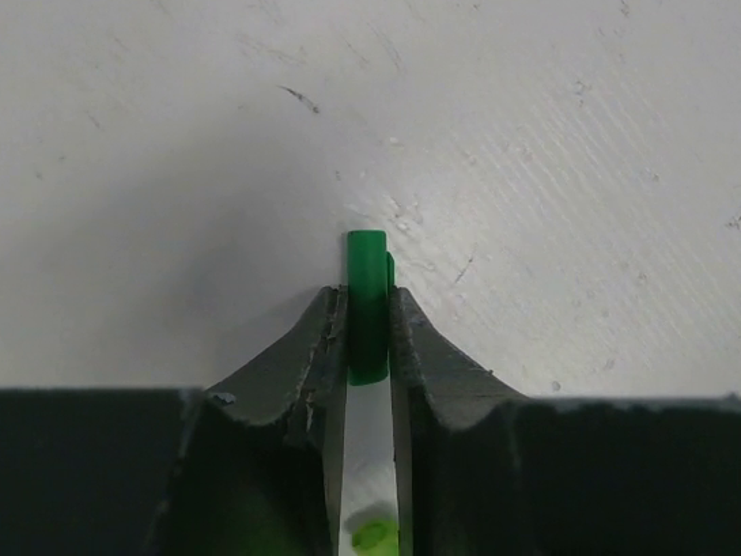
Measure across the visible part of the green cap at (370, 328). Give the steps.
Physical size ~ 4.1 cm
Edge pixels: (370, 230), (370, 384)
Size in pixels = 384 - 230 = 154 px
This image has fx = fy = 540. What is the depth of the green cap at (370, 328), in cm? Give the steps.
Depth = focal length * physical size / size in pixels = 540 * 4.1 / 154 = 14.4 cm
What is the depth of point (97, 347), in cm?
14.1
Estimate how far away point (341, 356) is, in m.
0.110
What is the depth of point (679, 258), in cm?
15.9
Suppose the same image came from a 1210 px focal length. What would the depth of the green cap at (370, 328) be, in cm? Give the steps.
Depth = focal length * physical size / size in pixels = 1210 * 4.1 / 154 = 32.2 cm
